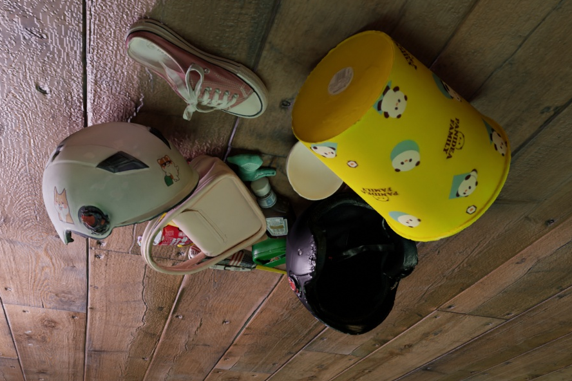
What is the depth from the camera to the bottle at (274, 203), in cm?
122.1
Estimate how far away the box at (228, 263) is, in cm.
136.9
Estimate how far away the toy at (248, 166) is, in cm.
110.9
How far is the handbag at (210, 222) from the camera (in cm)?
110.9
